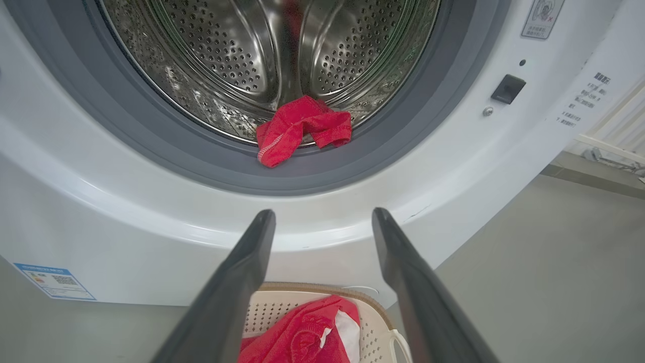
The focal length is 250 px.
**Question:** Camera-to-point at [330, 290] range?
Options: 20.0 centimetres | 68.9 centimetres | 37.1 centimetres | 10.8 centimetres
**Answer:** 37.1 centimetres

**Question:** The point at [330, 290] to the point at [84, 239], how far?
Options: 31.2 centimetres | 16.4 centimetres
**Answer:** 31.2 centimetres

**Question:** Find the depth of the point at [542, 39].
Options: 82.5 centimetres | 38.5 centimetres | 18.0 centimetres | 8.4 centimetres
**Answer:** 18.0 centimetres

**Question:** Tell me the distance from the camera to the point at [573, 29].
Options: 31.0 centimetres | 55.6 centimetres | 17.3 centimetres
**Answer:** 17.3 centimetres

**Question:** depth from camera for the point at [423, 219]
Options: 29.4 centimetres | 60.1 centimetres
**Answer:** 29.4 centimetres

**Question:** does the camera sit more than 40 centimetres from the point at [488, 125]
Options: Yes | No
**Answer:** No

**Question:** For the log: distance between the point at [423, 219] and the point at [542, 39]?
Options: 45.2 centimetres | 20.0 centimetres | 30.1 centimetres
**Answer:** 20.0 centimetres

